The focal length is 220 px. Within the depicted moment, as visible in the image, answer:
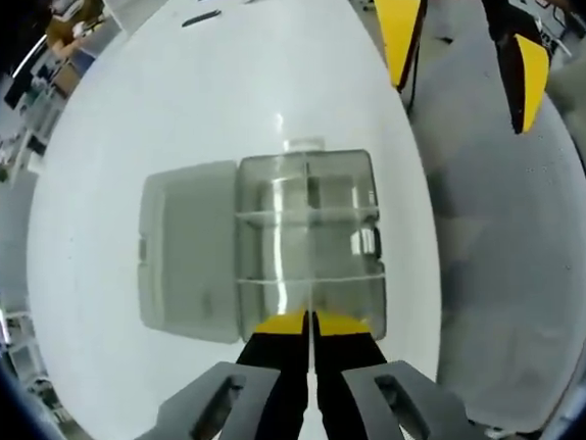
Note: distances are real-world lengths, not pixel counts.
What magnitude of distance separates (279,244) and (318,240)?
0.039m

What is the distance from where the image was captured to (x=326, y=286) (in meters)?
0.201

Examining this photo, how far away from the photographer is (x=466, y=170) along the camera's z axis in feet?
0.634

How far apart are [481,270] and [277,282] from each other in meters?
0.228

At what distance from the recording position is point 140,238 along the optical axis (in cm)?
19.1

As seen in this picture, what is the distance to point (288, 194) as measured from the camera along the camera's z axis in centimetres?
22.4

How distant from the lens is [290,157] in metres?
0.186

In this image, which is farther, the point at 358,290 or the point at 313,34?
the point at 313,34

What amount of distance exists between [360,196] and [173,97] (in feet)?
1.115

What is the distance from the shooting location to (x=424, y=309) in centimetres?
18.5

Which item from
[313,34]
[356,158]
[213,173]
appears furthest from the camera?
[313,34]

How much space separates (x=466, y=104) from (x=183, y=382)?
0.480 metres

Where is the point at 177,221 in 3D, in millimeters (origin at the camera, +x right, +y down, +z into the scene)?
(-127, 1, 213)

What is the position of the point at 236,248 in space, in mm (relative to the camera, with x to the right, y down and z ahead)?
(-47, 23, 173)

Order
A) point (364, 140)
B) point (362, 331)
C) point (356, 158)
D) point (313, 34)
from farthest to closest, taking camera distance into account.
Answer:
point (313, 34), point (364, 140), point (356, 158), point (362, 331)

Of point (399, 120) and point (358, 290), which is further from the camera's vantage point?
point (399, 120)

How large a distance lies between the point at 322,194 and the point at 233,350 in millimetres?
193

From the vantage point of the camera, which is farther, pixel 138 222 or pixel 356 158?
pixel 138 222

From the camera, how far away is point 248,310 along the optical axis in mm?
176

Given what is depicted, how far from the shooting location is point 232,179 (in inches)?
7.99

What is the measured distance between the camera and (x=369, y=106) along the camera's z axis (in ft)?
0.792

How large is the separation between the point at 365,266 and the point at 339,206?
66mm

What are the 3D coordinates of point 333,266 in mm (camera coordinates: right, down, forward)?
(39, 46, 204)
